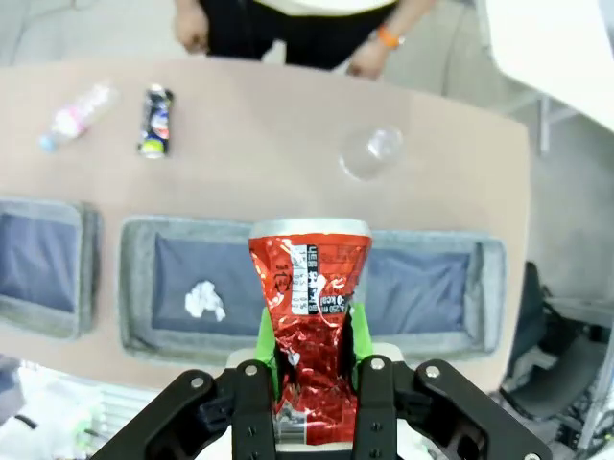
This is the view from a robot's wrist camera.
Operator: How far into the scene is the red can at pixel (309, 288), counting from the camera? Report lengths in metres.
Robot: 0.129
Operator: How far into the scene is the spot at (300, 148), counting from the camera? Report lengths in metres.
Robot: 0.583
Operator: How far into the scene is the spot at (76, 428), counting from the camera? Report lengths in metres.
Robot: 0.597
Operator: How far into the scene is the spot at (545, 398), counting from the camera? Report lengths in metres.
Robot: 0.918
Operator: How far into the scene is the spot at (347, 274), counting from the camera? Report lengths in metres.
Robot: 0.132
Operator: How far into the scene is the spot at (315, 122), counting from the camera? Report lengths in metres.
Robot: 0.585
